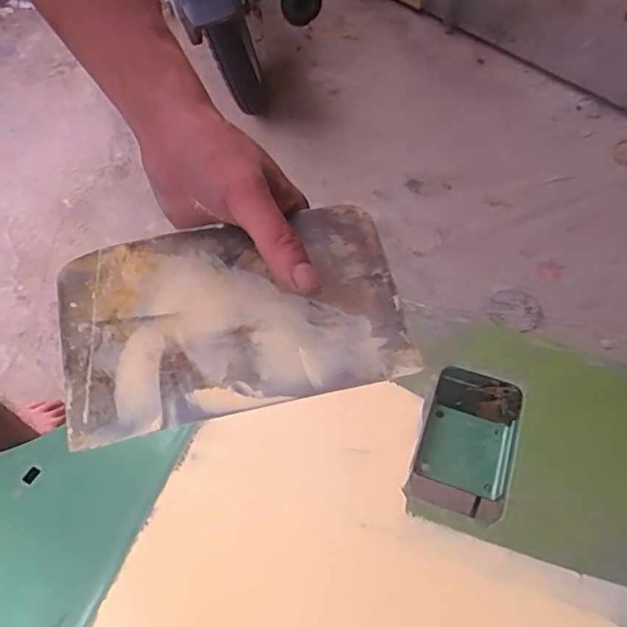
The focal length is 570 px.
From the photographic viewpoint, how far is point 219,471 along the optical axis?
51.8 centimetres

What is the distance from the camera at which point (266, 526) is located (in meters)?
0.49

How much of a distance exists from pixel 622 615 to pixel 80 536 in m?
0.45

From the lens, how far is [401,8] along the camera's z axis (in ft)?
5.31

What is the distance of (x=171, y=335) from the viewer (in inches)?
11.09

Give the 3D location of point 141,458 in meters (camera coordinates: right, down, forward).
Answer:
(-0.158, 0.134, 0.521)

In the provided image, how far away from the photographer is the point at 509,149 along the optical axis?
1.29 m

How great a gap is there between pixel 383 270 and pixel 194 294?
0.325 ft

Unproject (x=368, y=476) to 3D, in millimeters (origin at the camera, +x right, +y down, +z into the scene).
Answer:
(50, 146, 509)

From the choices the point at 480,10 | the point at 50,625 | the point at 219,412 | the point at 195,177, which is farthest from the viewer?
the point at 480,10

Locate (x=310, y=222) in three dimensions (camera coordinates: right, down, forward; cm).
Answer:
(-0.2, -5.0, 31.4)

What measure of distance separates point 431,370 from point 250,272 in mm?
345

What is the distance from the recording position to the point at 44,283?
3.446ft

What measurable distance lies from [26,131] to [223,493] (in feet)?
3.94

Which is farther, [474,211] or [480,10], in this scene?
[480,10]

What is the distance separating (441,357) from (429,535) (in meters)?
0.18

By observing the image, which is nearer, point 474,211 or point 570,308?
point 570,308

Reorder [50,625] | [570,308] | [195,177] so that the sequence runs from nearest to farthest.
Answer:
[195,177]
[50,625]
[570,308]

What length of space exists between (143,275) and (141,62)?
115 mm

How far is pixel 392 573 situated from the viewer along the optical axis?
1.540 ft

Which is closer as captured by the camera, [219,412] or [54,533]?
[219,412]

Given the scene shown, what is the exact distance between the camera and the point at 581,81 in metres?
1.33

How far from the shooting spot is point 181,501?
50.1 centimetres
